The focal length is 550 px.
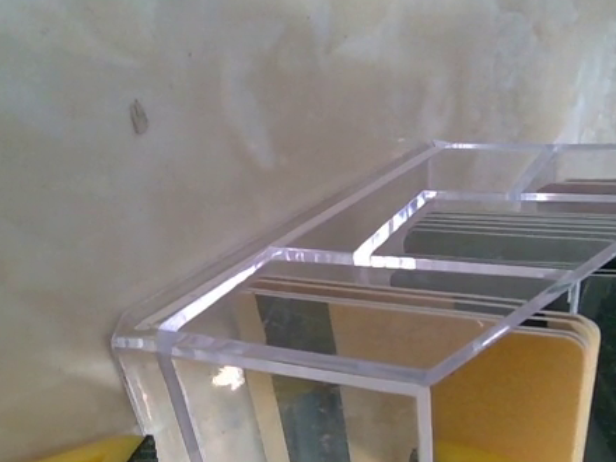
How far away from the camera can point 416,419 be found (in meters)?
0.067

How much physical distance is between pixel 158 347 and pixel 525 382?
0.179 feet

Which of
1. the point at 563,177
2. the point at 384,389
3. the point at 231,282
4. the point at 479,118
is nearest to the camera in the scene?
the point at 384,389

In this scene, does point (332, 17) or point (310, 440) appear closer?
point (310, 440)

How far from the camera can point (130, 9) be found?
0.255ft

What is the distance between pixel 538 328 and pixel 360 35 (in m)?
0.069

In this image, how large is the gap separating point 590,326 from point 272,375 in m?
0.045

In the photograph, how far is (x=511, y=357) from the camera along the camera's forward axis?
7.8 centimetres

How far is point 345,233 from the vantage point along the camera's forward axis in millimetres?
108

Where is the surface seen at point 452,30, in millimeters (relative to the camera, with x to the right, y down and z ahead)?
(36, -50, 141)

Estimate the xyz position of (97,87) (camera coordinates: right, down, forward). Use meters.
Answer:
(-0.029, -0.020, 0.076)

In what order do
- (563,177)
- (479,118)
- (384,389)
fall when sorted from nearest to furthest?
(384,389), (563,177), (479,118)

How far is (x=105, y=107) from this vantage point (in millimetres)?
78

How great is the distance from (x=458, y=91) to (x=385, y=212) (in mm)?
53

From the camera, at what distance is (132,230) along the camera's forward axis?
84 mm

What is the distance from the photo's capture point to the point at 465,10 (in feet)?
0.472

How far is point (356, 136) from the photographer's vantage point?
0.121m

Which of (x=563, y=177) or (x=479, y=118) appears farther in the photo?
(x=479, y=118)

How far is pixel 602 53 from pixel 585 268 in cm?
17.8

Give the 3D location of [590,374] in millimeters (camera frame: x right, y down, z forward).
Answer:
(39, 20, 77)

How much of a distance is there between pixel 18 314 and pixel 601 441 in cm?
9.9

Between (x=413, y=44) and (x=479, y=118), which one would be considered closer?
(x=413, y=44)

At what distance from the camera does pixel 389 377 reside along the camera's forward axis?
0.067m
